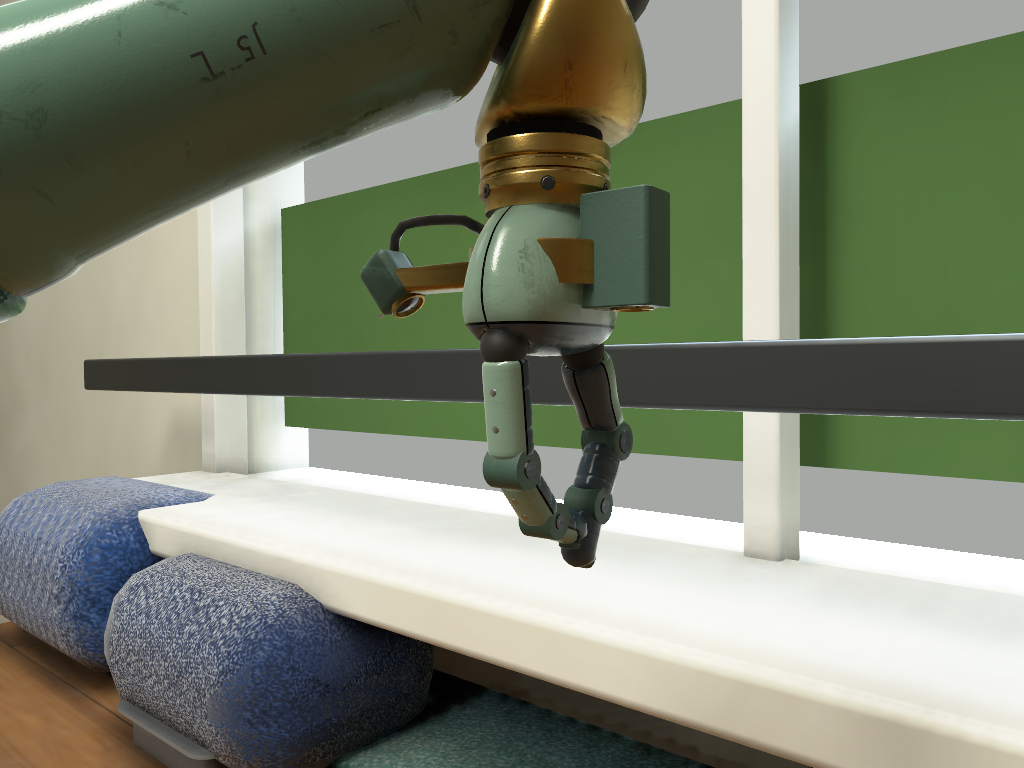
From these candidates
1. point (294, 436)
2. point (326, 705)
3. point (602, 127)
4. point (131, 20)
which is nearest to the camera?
point (131, 20)

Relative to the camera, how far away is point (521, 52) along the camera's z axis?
200mm

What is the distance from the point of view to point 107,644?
83.5cm

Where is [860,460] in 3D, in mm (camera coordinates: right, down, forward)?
(334, 73, 768)

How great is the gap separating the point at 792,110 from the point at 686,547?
0.409m

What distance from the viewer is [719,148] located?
2.807ft

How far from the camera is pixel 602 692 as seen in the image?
52.8cm

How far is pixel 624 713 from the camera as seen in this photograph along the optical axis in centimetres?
84.0

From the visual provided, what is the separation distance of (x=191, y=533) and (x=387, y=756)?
34.2 cm

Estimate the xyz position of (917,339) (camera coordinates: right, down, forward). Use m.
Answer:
(0.245, -0.027, 0.485)

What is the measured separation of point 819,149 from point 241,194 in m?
0.950

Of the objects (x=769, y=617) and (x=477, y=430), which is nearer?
(x=769, y=617)

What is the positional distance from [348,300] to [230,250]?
0.234 meters

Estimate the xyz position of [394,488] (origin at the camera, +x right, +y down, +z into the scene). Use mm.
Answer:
(-177, 157, 1207)

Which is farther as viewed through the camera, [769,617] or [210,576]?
[210,576]

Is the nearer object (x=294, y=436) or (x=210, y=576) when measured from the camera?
(x=210, y=576)

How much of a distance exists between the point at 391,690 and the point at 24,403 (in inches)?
65.98

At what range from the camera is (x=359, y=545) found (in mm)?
782

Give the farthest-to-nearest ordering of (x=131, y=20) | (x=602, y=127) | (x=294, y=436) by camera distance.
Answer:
(x=294, y=436), (x=602, y=127), (x=131, y=20)

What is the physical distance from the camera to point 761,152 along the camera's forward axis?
701 millimetres

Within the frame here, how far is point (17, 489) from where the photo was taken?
2.037 meters

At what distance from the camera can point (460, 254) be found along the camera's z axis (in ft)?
3.653

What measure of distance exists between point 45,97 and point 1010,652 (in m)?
0.549
